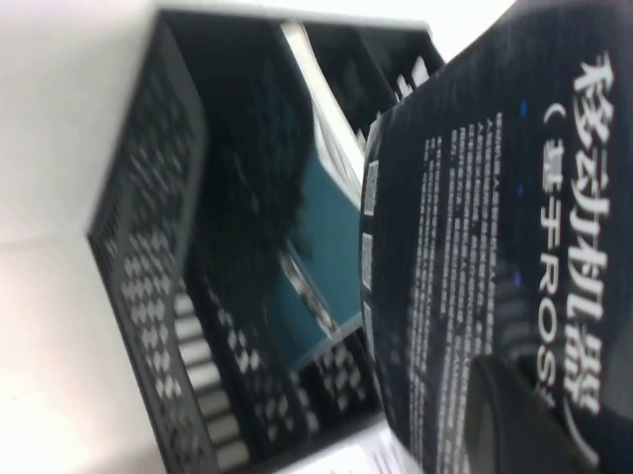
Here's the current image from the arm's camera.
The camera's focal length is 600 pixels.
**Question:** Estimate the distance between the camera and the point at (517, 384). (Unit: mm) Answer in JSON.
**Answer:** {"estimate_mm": 96}

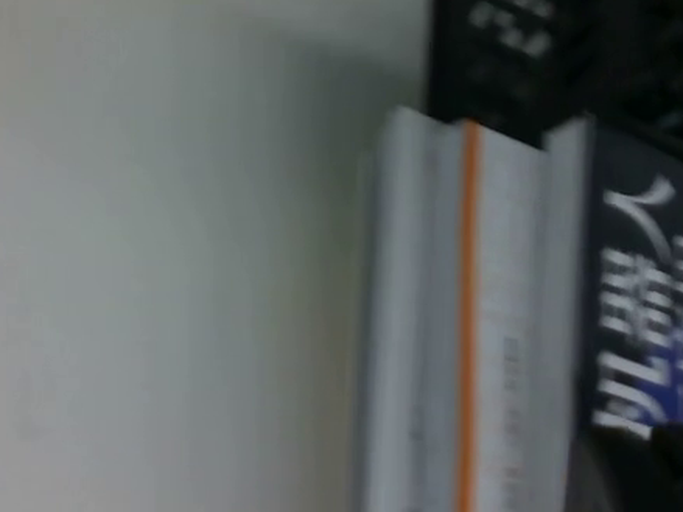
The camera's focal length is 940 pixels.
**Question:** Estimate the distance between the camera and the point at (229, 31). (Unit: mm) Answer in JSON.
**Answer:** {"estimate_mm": 378}

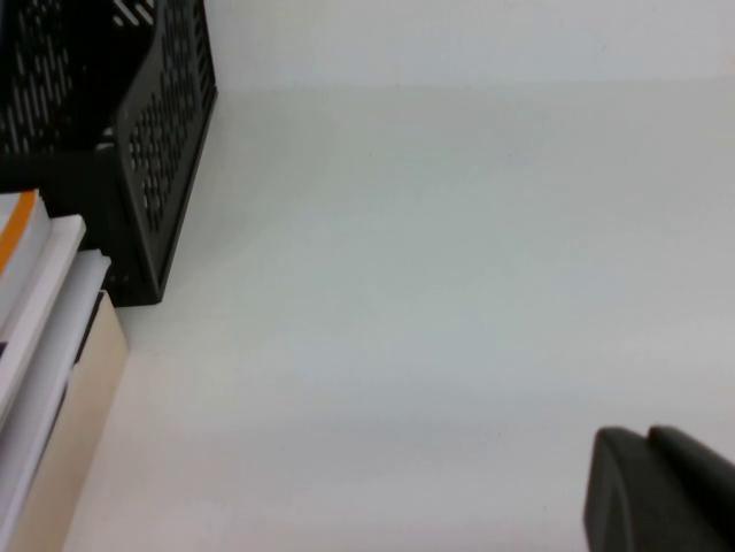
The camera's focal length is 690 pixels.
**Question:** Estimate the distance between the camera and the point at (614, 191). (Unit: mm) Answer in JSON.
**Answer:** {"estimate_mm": 455}

